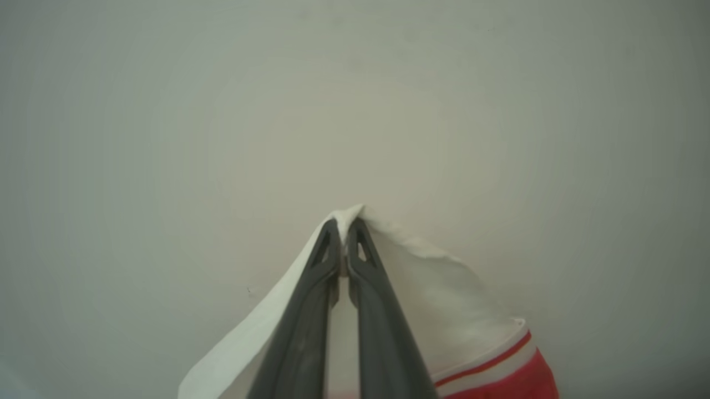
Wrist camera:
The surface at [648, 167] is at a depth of 22.9 centimetres.
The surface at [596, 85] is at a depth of 21.4 centimetres.
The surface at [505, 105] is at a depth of 22.3 centimetres.
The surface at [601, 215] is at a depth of 23.9 centimetres.
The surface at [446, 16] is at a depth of 21.1 centimetres.
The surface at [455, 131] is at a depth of 22.4 centimetres.
